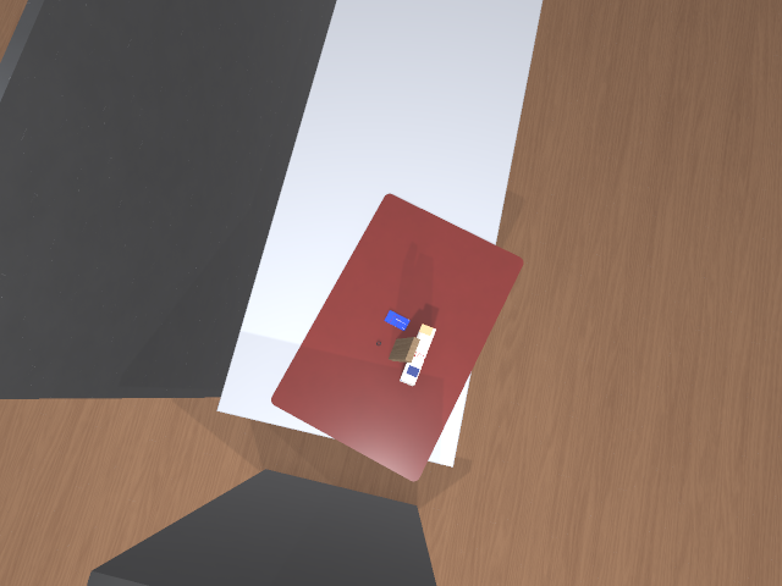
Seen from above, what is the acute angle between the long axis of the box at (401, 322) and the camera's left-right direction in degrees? 28°
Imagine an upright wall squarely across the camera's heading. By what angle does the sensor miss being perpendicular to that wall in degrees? 12°
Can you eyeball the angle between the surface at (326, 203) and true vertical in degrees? 90°
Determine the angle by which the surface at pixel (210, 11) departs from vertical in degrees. 0°
